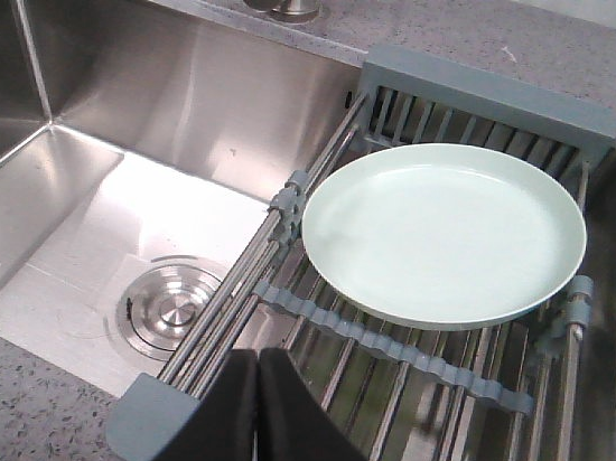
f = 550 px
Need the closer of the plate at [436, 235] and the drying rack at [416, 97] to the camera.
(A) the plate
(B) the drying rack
(A) the plate
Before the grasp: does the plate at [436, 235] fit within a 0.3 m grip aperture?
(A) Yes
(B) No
(A) Yes
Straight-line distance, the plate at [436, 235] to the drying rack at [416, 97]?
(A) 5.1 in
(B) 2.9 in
(A) 5.1 in
